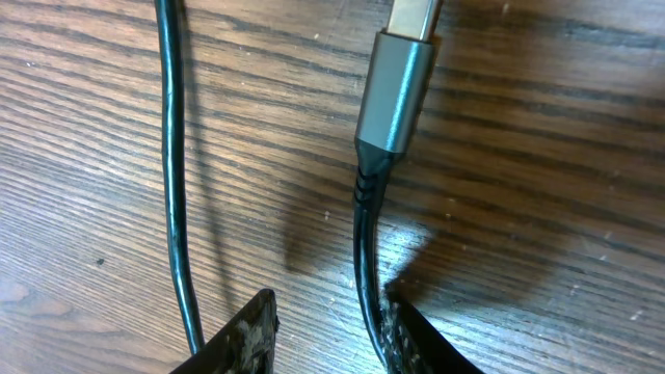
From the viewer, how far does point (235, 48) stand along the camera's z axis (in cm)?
7.7

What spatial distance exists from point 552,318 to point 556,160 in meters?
0.040

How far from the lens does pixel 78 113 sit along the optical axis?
105 mm

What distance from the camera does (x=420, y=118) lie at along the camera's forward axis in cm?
7.0

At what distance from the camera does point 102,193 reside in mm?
120

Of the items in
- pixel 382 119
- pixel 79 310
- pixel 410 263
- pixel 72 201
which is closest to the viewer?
pixel 382 119

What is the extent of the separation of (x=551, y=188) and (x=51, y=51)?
0.444ft

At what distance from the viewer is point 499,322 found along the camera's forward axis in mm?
85

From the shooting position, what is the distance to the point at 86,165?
0.116 meters

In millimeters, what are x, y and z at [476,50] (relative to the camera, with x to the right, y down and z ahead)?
(26, -25, 61)

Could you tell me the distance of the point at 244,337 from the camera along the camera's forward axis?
0.066 meters

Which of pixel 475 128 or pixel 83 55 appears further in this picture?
pixel 83 55

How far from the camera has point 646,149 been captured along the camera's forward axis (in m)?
0.058

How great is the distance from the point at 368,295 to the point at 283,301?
3.3cm

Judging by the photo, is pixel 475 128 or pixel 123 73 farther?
pixel 123 73

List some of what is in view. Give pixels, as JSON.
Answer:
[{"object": "grey-plugged black cord", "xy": [366, 239]}]

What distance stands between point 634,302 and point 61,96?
161mm

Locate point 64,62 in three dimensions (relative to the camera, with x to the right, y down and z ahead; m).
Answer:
(-0.078, -0.037, 0.097)
